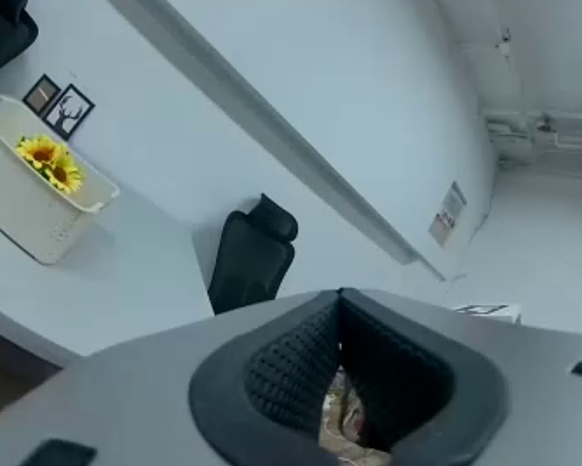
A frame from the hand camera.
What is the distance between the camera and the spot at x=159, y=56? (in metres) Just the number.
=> 0.959
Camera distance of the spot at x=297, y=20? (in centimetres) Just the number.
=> 99.4
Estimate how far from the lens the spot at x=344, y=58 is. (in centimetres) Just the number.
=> 116.5
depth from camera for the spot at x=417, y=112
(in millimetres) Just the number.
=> 1506
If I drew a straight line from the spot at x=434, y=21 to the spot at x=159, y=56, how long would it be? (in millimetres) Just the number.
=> 1834
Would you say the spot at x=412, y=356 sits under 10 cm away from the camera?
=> yes
